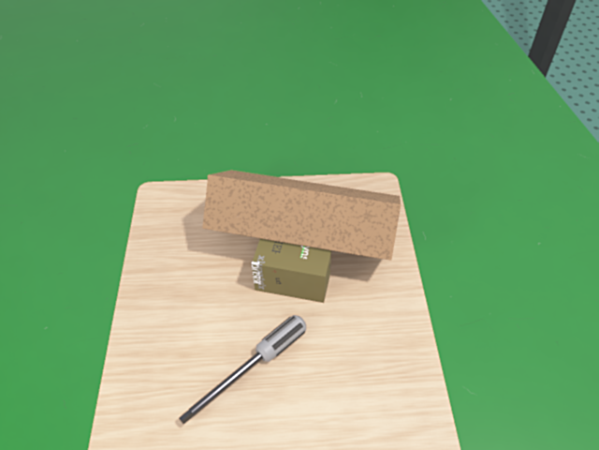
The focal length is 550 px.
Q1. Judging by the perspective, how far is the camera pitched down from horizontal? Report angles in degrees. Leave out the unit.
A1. 50

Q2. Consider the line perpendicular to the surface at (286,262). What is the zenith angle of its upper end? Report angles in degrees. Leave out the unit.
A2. 0

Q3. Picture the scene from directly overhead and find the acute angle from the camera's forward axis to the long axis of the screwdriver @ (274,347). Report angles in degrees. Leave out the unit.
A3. 47

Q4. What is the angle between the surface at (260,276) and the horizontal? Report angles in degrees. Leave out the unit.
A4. 90

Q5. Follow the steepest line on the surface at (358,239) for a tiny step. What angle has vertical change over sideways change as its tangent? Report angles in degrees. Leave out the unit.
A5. 50

